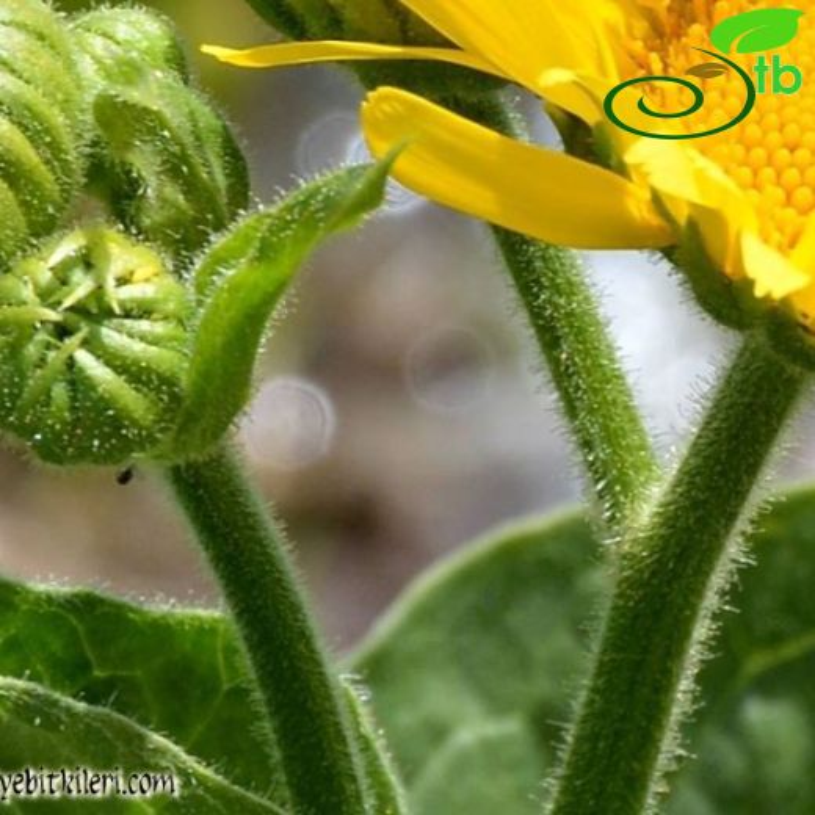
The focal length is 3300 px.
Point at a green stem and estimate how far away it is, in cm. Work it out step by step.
Pixel: (671, 596)
Edges: (586, 812), (765, 347)
Apparent span = √((765 - 586)² + (812 - 347)²) = 498 px
True span ≈ 2.2 cm
Depth = focal length × true span / apparent span = 3300 × 2.2 / 498 = 14.6 cm
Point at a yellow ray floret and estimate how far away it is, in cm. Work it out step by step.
Pixel: (510, 176)
Edges: (362, 119), (670, 242)
Apparent span = √((670 - 362)² + (242 - 119)²) = 332 px
True span ≈ 1.4 cm
Depth = focal length × true span / apparent span = 3300 × 1.4 / 332 = 13.9 cm
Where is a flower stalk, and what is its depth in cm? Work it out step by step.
Pixel: (579, 354)
Edges: (481, 101), (635, 511)
Apparent span = √((635 - 481)² + (511 - 101)²) = 438 px
True span ≈ 2.0 cm
Depth = focal length × true span / apparent span = 3300 × 2.0 / 438 = 15.1 cm
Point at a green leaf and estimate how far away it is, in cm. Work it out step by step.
Pixel: (257, 293)
Edges: (173, 453), (386, 159)
Apparent span = √((386 - 173)² + (453 - 159)²) = 363 px
True span ≈ 1.5 cm
Depth = focal length × true span / apparent span = 3300 × 1.5 / 363 = 13.6 cm
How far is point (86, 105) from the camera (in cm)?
14.6
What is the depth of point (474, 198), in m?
0.139
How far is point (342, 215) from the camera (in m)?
0.132
